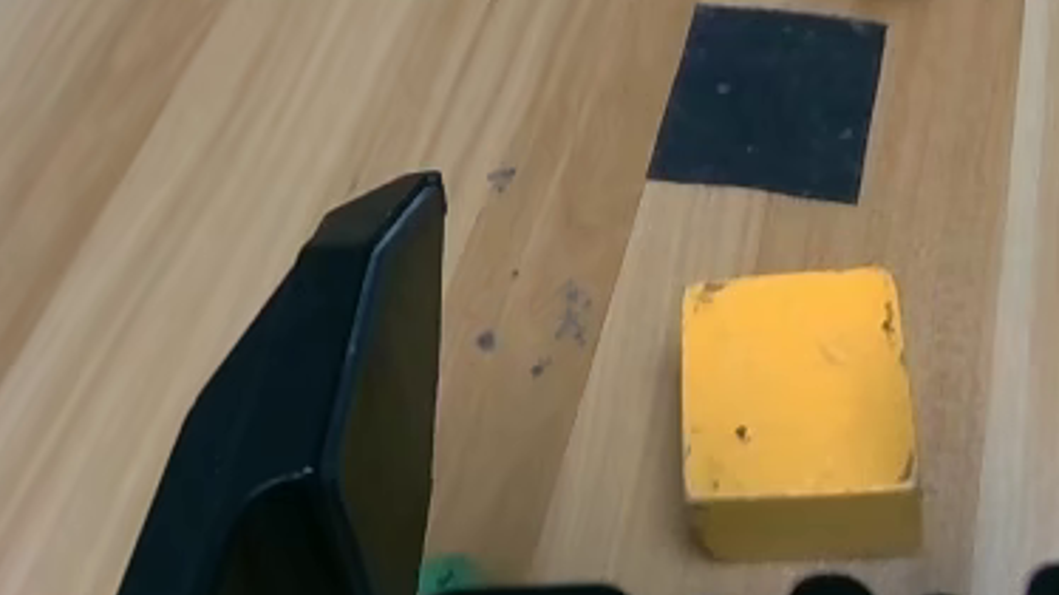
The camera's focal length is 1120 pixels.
Side to side, the width of the yellow block is about 1.5 in.
In camera coordinates, the yellow block has a depth of 7.6 in.
